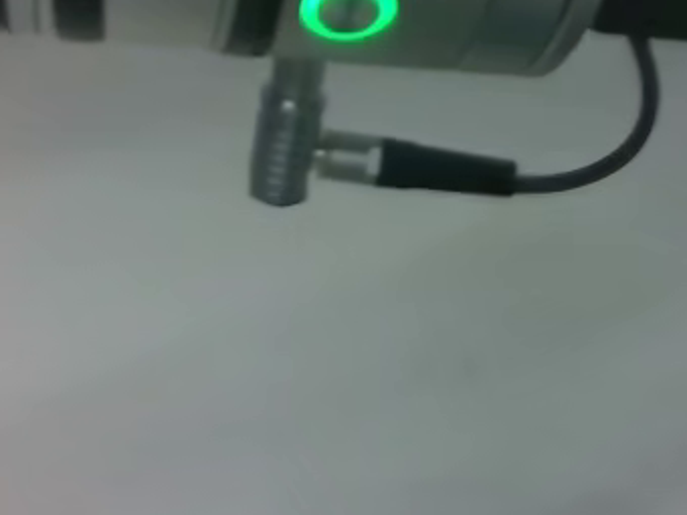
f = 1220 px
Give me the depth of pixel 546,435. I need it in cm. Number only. 35.8
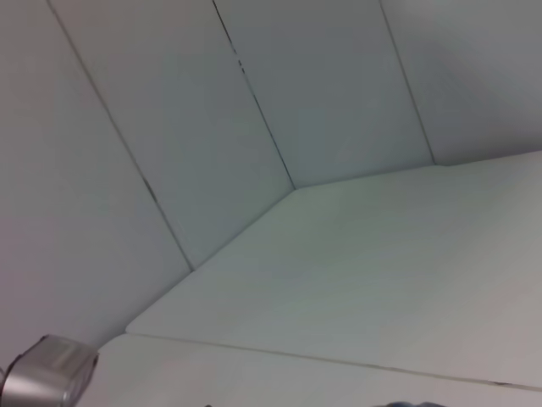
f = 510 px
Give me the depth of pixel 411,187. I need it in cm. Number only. 101.1
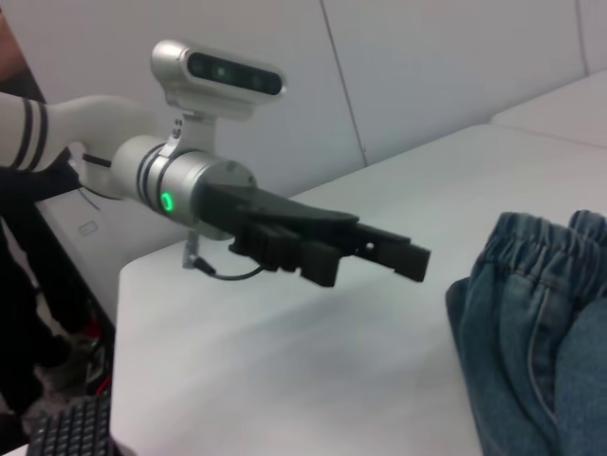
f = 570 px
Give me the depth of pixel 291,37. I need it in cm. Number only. 81.4
